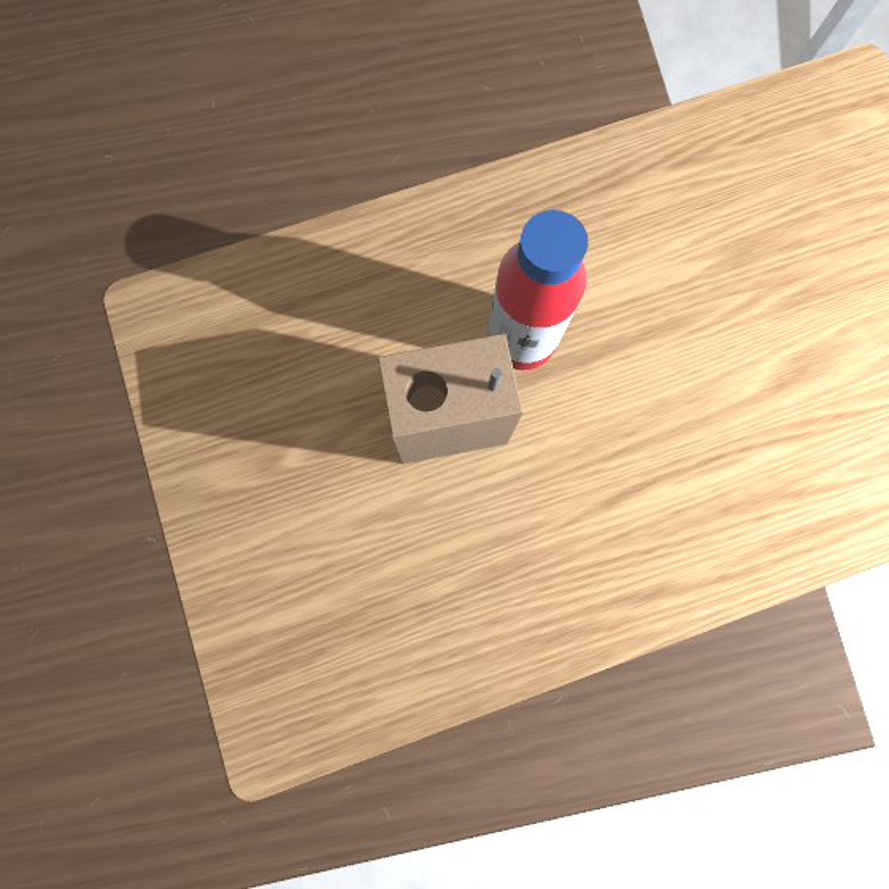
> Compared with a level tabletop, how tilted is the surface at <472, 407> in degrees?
0
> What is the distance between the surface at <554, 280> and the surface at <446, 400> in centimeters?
7.5
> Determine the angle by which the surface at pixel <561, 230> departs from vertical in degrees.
90
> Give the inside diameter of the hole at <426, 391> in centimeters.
2.1
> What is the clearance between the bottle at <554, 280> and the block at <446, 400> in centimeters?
1.2
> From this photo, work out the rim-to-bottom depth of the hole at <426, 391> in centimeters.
2.7
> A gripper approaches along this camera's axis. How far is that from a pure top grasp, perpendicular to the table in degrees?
11
